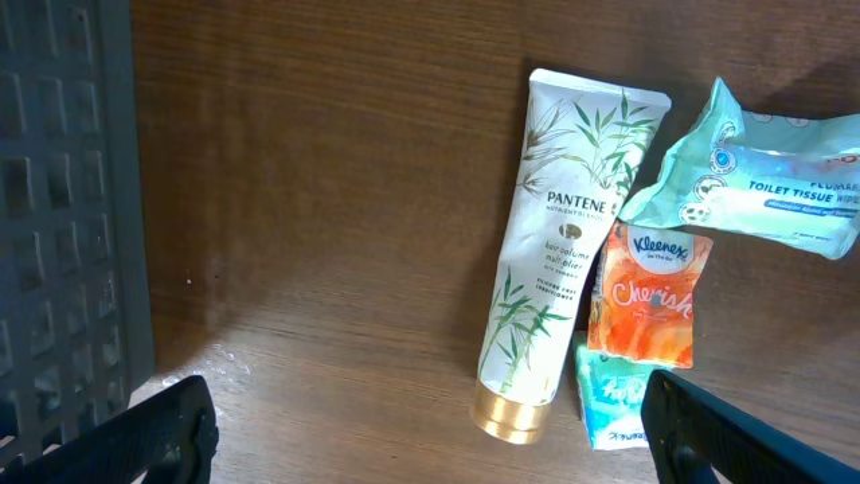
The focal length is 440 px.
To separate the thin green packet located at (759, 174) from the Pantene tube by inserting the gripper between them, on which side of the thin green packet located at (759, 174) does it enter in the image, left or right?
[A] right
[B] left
B
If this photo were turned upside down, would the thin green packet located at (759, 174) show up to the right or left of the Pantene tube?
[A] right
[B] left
B
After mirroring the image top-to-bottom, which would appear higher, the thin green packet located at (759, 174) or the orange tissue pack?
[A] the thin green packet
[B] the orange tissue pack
B
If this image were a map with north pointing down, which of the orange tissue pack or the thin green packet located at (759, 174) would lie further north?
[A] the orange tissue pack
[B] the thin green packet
A
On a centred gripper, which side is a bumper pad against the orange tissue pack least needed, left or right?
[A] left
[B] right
A
